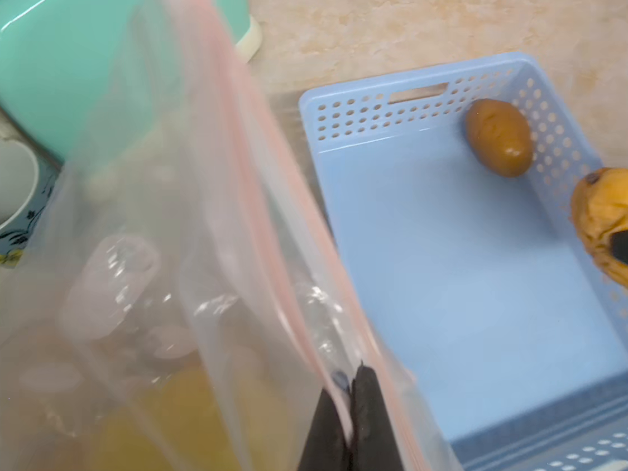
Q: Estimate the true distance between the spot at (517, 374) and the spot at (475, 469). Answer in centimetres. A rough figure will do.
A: Around 8 cm
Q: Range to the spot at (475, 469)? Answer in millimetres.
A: Around 310 mm
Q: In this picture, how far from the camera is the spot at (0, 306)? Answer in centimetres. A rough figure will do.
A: Around 34 cm
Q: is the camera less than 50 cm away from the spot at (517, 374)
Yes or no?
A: Yes
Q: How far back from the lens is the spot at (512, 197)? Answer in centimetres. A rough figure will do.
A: Around 39 cm
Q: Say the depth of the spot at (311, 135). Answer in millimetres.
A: Around 322 mm
